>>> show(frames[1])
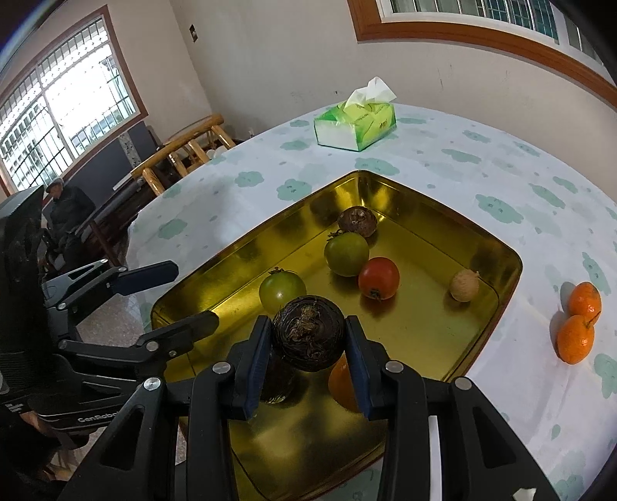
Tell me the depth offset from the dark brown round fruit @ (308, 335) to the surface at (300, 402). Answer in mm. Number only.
38

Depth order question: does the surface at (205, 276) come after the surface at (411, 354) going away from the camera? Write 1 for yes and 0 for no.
1

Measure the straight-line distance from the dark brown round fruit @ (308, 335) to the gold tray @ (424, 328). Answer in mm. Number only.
100

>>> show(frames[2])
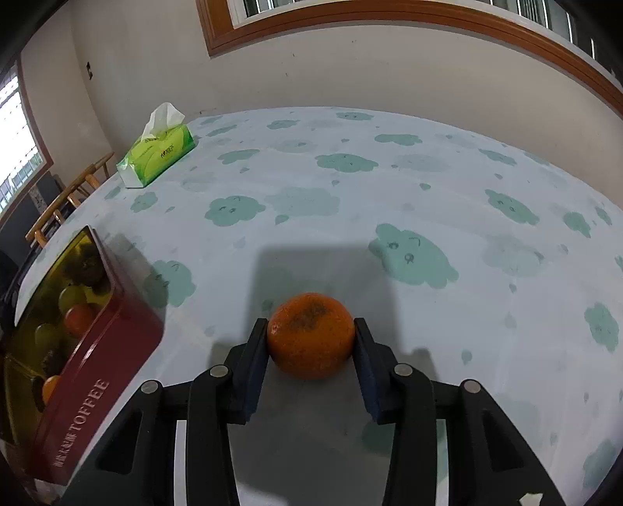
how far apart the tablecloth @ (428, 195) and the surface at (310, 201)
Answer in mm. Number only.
109

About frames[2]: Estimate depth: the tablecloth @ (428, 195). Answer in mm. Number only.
192

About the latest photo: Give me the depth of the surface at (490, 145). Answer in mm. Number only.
256

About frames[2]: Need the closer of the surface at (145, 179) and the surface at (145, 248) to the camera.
surface at (145, 248)

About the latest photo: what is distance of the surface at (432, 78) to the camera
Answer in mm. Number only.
382

